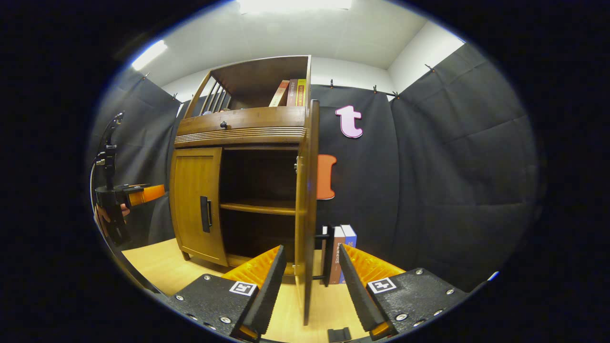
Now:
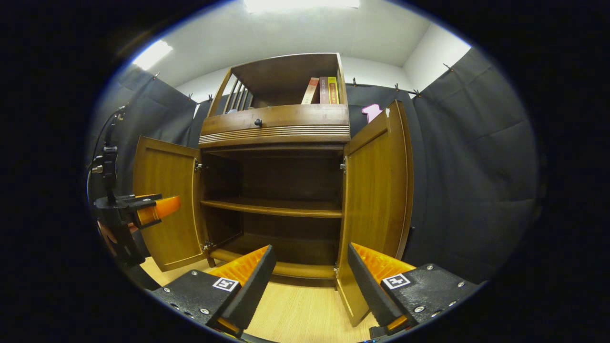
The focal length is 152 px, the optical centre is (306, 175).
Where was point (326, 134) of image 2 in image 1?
[282, 135]
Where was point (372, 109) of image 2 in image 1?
[346, 110]
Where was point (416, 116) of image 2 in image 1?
[392, 117]
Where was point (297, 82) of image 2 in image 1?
[271, 84]
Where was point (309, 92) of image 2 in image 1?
[278, 94]
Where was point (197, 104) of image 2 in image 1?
[181, 103]
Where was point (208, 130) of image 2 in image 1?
[182, 131]
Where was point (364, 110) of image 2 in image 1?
[337, 112]
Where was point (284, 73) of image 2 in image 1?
[259, 75]
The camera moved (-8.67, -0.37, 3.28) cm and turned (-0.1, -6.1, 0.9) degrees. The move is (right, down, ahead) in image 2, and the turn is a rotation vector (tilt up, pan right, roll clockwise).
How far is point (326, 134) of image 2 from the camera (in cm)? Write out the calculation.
Match in image 1: (282, 135)
Lens distortion: too large to triangulate
Depth by eye ≈ 43.6 cm
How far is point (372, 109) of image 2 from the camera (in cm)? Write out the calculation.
Match in image 1: (346, 110)
Lens distortion: too large to triangulate
Depth by eye ≈ 92.3 cm
